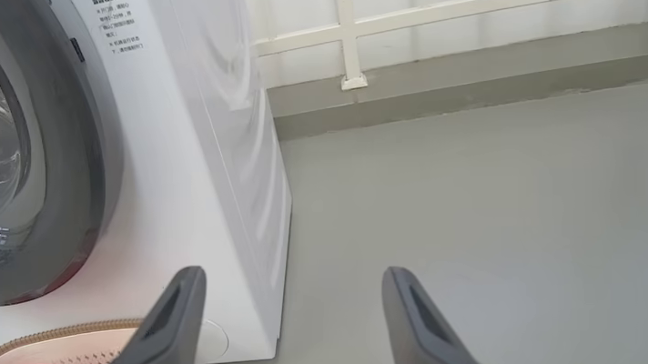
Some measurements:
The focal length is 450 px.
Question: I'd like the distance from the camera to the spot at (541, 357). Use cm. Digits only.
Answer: 53.7

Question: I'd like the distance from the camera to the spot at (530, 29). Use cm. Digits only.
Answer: 122.9

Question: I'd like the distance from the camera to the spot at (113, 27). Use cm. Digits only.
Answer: 35.2

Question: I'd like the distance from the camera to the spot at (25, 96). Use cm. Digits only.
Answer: 35.3

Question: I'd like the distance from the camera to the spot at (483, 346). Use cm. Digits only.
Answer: 56.4

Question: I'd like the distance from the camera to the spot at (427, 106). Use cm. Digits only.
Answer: 112.7

